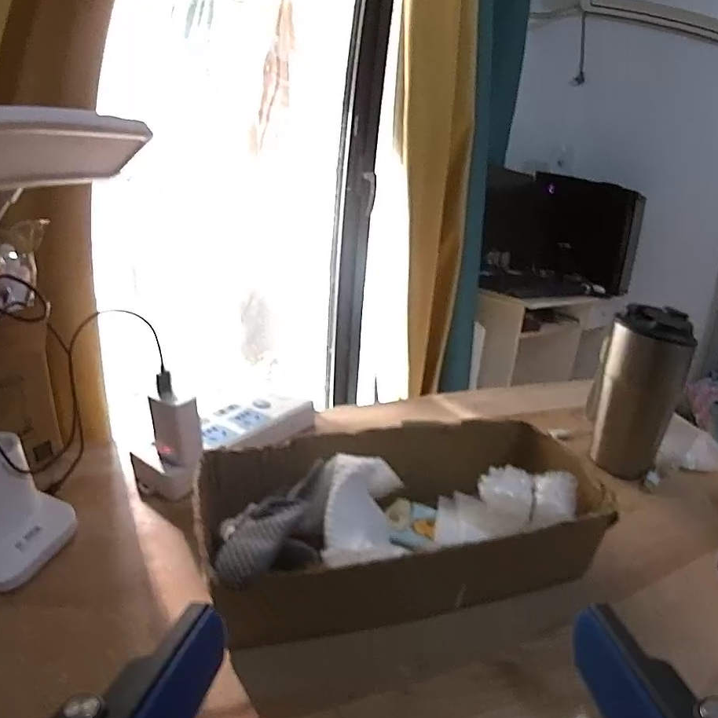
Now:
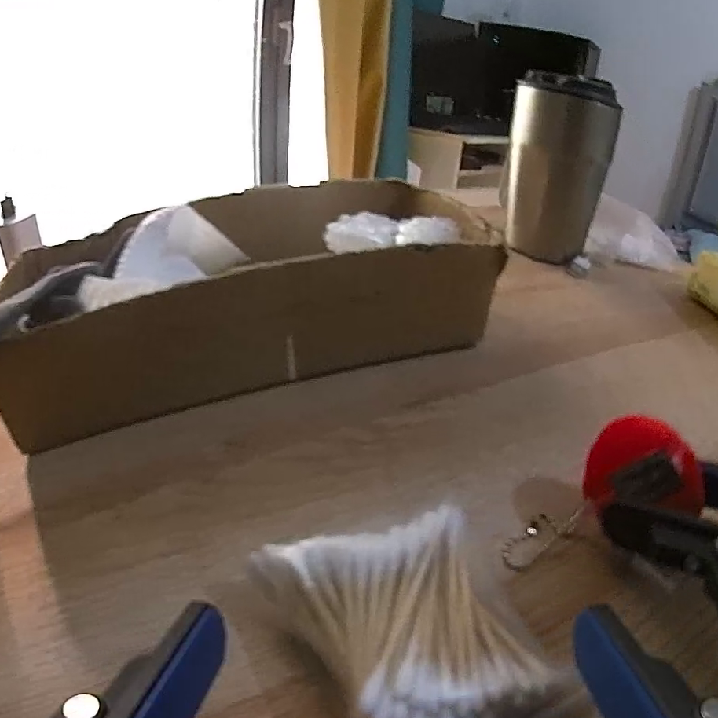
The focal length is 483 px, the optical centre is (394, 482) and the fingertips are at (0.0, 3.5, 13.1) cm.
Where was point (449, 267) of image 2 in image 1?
[579, 534]
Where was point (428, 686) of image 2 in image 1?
out of view
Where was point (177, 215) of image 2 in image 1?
[373, 469]
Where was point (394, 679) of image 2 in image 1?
out of view
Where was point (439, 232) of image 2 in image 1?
[565, 490]
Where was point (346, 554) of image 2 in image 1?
out of view
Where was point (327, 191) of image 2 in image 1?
[469, 432]
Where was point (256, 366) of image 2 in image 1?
[435, 602]
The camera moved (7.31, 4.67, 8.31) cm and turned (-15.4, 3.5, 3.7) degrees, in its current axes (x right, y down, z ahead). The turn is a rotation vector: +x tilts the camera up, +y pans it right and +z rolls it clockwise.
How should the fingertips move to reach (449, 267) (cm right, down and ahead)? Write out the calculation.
Match in image 1: (579, 534)
Lens distortion: too large to triangulate
Depth by eye ~ 21.0 cm
Right of the camera ~ 2.6 cm
Down from the camera ~ -10.1 cm
Offset = (right, down, depth) - fingertips = (2.6, -10.1, 21.0) - (0.0, 3.5, 13.1) = (2.6, -13.6, 7.9) cm
Between the fingers? no
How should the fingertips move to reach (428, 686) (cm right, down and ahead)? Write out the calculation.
Match in image 1: out of view, so can't triangulate
Depth by eye ~ 11.3 cm
Right of the camera ~ 0.9 cm
Down from the camera ~ 5.1 cm
Offset = (right, down, depth) - fingertips = (0.9, 5.1, 11.3) - (0.0, 3.5, 13.1) = (0.9, 1.6, -1.8) cm
Between the fingers? maybe
